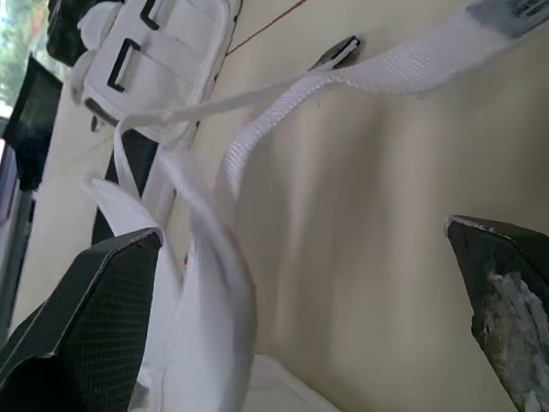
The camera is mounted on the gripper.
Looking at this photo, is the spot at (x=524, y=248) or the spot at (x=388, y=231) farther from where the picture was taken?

the spot at (x=388, y=231)

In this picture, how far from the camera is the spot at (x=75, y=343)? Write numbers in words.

six centimetres

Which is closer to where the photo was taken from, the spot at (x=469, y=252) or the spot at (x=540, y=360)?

the spot at (x=540, y=360)

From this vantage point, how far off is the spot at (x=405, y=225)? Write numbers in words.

fifteen centimetres

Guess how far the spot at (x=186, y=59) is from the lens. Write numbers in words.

thirty centimetres

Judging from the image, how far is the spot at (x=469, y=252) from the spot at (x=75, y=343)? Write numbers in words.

eight centimetres

